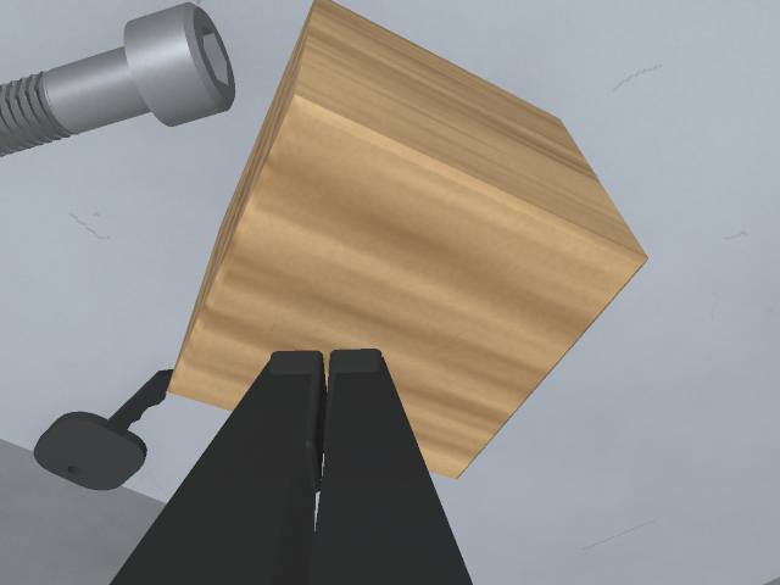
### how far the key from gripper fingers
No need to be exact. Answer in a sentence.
The distance separating the key from the fingertips is 118 mm.

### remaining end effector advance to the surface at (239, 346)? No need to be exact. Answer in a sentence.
The forward offset of the surface at (239, 346) from the gripper's fingertips along the gripper's axis is 7 mm.

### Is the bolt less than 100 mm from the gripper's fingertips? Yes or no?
yes

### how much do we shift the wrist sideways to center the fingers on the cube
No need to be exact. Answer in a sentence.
To line the gripper up with the cube, it needs to move 11 mm to the right.

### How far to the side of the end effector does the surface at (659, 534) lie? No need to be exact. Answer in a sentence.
The lateral shift required before the jaws line up with the surface at (659, 534) is 101 mm to the right.

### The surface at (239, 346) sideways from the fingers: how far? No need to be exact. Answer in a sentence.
The left-right offset of the surface at (239, 346) with respect to the end effector is 14 mm to the left.

